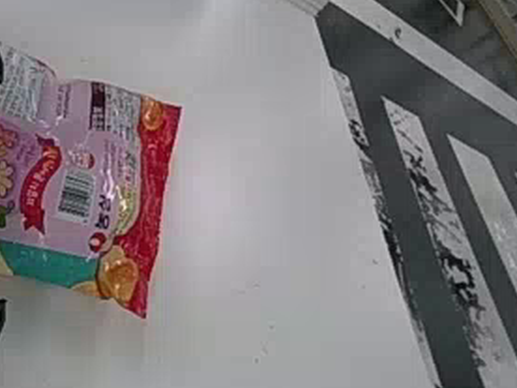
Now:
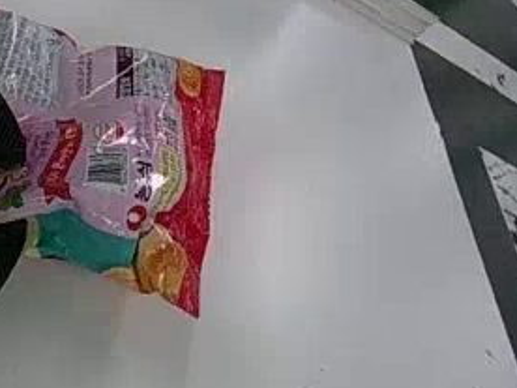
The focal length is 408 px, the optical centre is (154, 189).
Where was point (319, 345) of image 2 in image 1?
[253, 267]
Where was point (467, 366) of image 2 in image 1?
[358, 271]
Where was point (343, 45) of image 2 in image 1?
[259, 22]
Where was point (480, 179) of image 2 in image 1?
[382, 124]
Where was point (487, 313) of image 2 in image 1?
[373, 233]
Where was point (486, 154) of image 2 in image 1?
[387, 103]
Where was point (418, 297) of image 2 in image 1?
[323, 225]
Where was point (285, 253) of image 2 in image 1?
[223, 202]
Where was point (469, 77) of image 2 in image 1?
[372, 33]
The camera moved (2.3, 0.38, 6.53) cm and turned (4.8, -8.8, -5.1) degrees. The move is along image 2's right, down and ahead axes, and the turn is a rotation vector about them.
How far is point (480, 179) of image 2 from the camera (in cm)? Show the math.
Match in image 1: (382, 124)
Lens distortion: small
Corrected for the turn = (382, 124) rotated by (-4.8, 8.8, 5.1) degrees = (474, 179)
Parallax in x = 474 - 480 = -6 px, too small to triangulate
Estimated depth ≈ 217.7 cm
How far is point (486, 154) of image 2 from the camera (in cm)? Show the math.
Match in image 1: (387, 103)
Lens distortion: small
Corrected for the turn = (387, 103) rotated by (-4.8, 8.8, 5.1) degrees = (481, 157)
Parallax in x = 481 - 486 = -5 px, too small to triangulate
Estimated depth ≈ 235.9 cm
